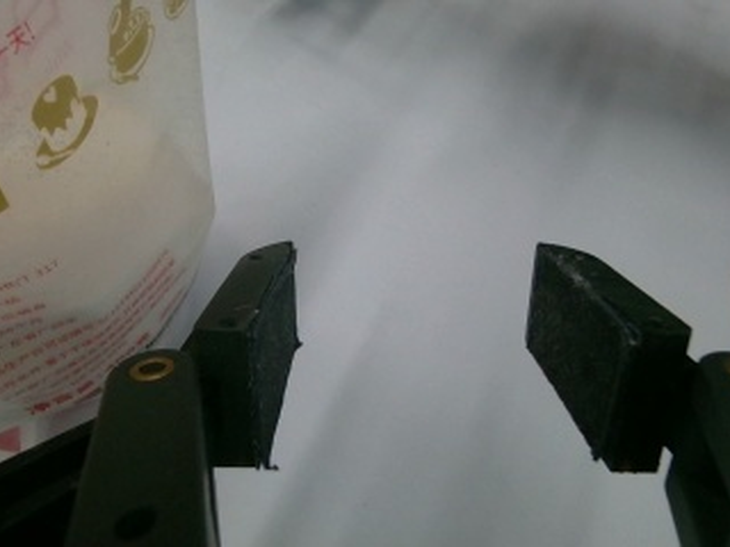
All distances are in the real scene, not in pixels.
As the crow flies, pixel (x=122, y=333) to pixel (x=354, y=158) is 14.5 centimetres.
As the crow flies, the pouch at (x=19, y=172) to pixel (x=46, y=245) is 1.8 centimetres.
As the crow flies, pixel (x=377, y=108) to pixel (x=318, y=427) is 16.8 centimetres.
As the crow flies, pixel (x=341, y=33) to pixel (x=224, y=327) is 25.7 centimetres.
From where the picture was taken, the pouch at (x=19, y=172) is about 8.1 centimetres away.
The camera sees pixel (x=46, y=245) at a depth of 9.4 centimetres.
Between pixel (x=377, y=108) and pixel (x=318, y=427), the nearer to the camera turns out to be pixel (x=318, y=427).
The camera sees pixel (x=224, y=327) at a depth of 7.5 centimetres.
